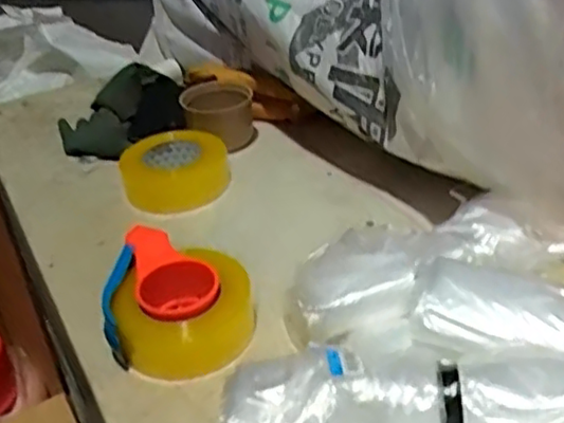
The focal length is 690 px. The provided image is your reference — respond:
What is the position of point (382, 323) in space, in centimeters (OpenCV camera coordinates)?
(8.7, 9.6, 59.5)

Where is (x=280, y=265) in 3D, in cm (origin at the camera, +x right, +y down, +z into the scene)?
(-0.1, 5.8, 73.6)

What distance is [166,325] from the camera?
615 millimetres

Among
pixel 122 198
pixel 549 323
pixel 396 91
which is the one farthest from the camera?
pixel 122 198

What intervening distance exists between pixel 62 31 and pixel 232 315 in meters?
0.66

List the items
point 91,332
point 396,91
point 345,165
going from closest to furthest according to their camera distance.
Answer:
point 91,332 < point 396,91 < point 345,165

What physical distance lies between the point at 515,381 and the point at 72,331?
0.41m

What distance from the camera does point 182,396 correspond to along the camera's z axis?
1.914 feet

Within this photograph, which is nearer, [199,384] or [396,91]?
[199,384]

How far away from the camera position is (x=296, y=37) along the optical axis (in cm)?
82.7

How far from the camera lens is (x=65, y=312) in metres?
0.68

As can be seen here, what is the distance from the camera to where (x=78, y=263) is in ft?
2.47

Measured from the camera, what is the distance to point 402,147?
75.8 cm

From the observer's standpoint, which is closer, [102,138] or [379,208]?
[379,208]

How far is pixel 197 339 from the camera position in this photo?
0.61 m

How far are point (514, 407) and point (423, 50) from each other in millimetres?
375

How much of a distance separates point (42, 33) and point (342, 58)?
49.4cm

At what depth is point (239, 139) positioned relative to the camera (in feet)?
3.00

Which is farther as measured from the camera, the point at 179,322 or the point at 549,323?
the point at 179,322

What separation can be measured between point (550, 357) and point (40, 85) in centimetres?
86.3

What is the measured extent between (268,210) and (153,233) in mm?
165

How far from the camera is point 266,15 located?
84.5cm

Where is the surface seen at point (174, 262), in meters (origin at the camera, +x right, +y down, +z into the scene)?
(-0.103, 0.049, 0.653)
